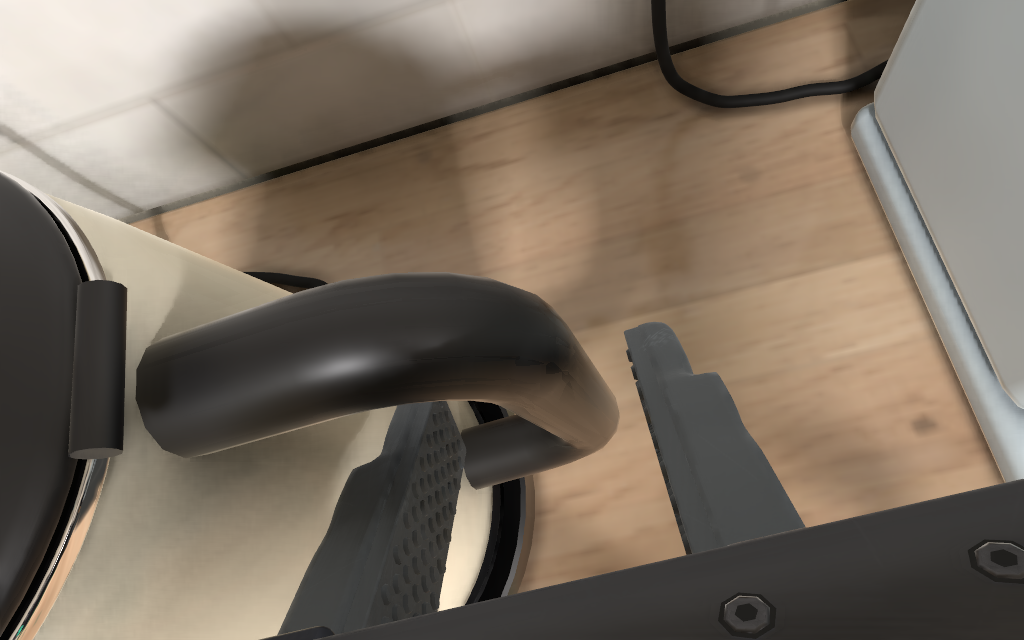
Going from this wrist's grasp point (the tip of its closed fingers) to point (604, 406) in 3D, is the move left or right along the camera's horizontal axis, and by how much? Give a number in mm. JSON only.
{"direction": "right", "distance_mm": 19}

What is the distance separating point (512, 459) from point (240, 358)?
0.14m

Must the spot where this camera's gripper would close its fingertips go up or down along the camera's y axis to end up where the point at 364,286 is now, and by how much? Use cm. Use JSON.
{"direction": "up", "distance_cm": 2.3}

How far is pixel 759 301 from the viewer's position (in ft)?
0.98

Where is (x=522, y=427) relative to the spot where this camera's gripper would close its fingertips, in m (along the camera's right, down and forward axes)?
(-0.003, 0.022, 0.079)

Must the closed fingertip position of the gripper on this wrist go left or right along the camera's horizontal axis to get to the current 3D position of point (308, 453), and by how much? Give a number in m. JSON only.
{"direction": "left", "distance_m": 0.056}

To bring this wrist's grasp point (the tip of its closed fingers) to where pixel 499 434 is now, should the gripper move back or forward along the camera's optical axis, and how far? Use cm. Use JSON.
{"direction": "forward", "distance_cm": 8.3}

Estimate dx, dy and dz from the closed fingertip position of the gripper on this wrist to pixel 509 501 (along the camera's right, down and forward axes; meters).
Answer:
(-0.008, 0.061, 0.123)

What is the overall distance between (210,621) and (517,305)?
90 mm

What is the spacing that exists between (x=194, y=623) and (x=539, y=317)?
9.1 cm

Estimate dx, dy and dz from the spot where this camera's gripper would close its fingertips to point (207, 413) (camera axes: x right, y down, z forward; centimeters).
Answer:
(-5.9, -0.1, -4.4)

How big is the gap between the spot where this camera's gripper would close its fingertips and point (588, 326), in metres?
0.16

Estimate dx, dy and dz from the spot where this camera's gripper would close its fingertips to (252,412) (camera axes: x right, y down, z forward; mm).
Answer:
(-51, -1, -44)

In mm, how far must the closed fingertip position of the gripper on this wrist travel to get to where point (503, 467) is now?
90

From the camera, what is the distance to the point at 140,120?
32.0 cm

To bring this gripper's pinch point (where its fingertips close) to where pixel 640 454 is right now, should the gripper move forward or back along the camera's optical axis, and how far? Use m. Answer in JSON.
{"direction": "forward", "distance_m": 0.135}

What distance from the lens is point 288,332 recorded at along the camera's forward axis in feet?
0.35

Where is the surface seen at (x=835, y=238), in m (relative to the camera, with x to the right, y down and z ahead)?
(0.149, -0.038, 0.300)

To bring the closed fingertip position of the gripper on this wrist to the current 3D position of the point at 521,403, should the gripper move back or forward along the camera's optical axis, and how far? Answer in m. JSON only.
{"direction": "back", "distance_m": 0.025}

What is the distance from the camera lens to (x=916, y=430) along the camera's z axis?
0.27 metres
